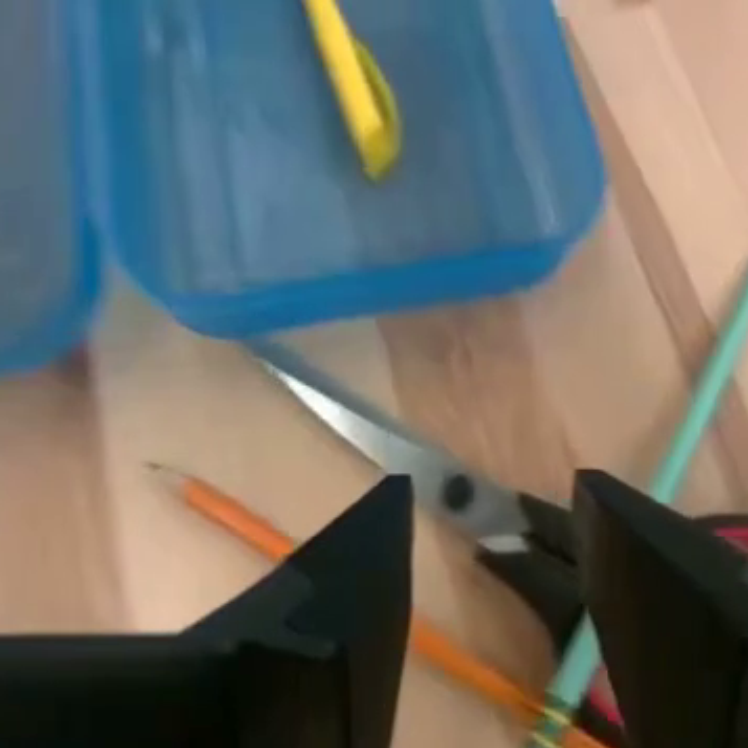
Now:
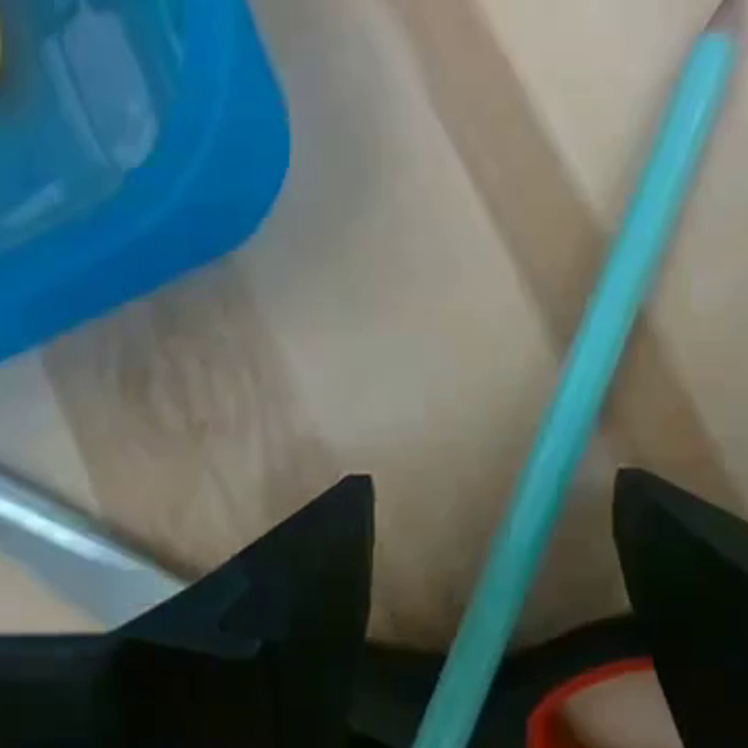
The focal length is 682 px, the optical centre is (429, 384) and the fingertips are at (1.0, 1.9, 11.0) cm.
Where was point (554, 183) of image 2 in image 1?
[691, 300]
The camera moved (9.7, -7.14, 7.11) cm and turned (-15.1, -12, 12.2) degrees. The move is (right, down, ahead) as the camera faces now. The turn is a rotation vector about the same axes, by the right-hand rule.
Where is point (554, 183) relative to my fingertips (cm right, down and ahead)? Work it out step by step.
In image 1: (691, 300)
Lens distortion: small
Without the rotation = (691, 300) rotated by (15.1, 12, -12.2) degrees = (854, 1)
Disparity in x = 854 − 554 = 300 px
Pixels from centre = 854 − 429 = 425 px
Depth = (focal length × move right − pixels from centre × move ahead) / disparity = (682 × 9.7 − 425 × 7.11) / 300 = (6615.4 − 3021.75) / 300 = 3593.65 / 300 = 12.0 cm
Right of the camera = (x − centre x) × depth / focal length = (554 − 429) × 12.0 / 682 = 2.2 cm
Down from the camera = (y − centre y) × depth / focal length = (183 − 384) × 12.0 / 682 = -3.5 cm
Offset = (right, down, depth) − fingertips = (2.2, -3.5, 12.0) − (1.0, 1.9, 11.0) = (1.2, -5.4, 1.0) cm
Is that point where the fingertips would close? no
